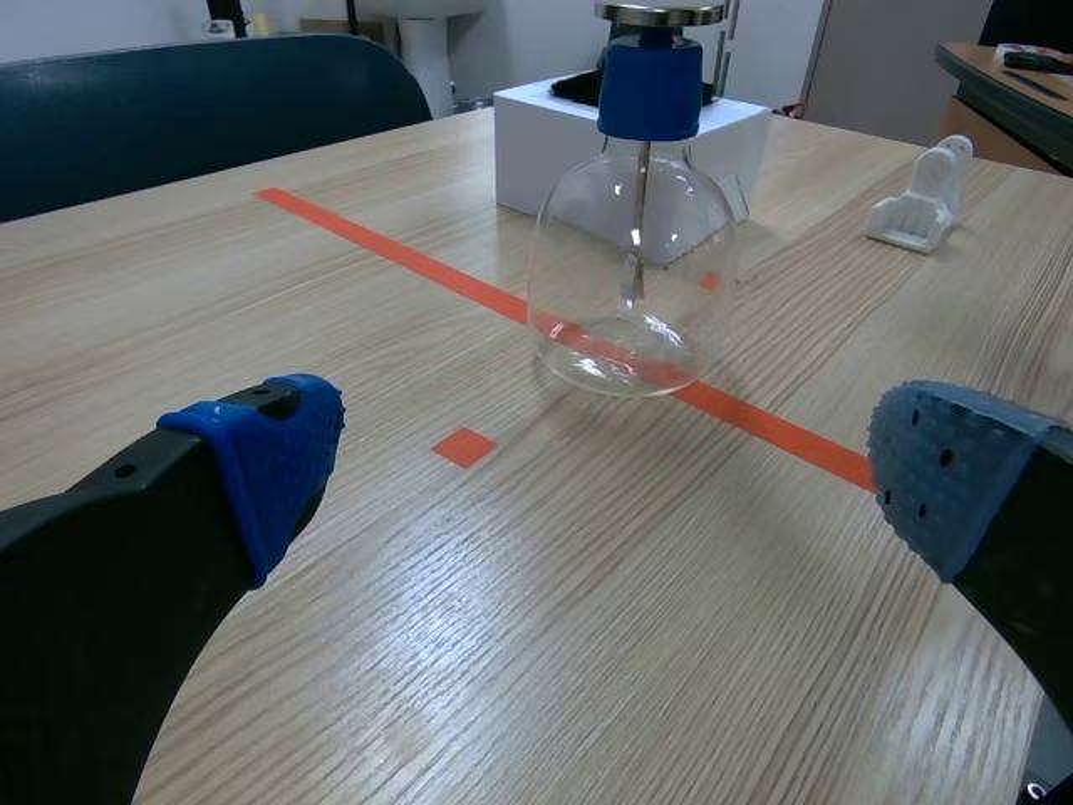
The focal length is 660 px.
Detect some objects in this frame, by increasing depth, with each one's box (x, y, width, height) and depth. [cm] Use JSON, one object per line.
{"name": "clear glass bottle", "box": [528, 136, 208, 260], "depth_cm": 25.7}
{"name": "white box", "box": [495, 79, 276, 142], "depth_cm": 43.9}
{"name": "white plastic holder", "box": [865, 136, 107, 117], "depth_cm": 45.6}
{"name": "dark blue chair", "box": [0, 34, 431, 187], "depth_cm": 51.2}
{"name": "white pedestal sink", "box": [357, 0, 131, 117], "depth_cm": 230.1}

